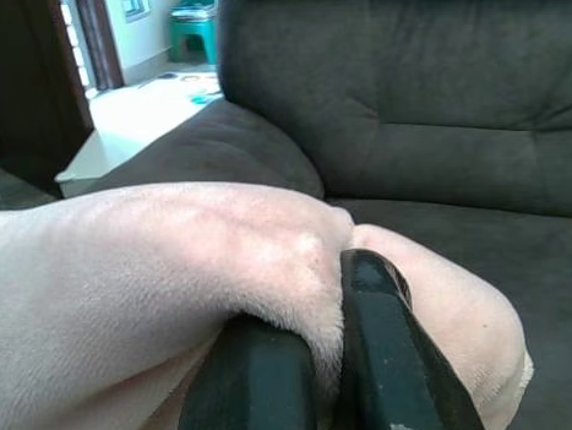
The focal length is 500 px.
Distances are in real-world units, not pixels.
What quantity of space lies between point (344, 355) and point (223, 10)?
2.902 ft

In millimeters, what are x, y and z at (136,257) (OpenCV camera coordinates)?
(-22, 6, 73)

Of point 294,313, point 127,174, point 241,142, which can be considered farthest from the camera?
point 241,142

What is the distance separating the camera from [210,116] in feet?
2.745

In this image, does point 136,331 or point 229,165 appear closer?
point 136,331

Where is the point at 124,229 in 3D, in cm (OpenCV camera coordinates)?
(-2.6, 0.2, 7.8)

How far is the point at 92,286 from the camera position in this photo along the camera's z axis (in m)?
0.074

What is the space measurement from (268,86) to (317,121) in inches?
3.98

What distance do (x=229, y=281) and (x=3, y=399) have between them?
0.049 m

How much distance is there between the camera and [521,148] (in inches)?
29.78

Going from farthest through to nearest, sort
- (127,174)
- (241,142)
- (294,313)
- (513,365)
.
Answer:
1. (241,142)
2. (127,174)
3. (513,365)
4. (294,313)

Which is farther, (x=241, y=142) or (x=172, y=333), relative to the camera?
(x=241, y=142)

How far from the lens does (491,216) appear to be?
2.509 ft

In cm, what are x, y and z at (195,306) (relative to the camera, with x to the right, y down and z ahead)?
(-1.2, 1.3, 6.7)

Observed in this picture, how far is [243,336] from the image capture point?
0.207ft

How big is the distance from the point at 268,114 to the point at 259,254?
2.574 ft

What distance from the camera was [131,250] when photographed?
0.074 meters

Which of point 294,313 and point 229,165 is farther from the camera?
point 229,165

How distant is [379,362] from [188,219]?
3.5 centimetres

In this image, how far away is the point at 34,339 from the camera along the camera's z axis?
3.09 inches

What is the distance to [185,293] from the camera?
67mm

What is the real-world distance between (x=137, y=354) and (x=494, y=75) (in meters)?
0.771

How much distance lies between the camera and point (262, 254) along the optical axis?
70mm
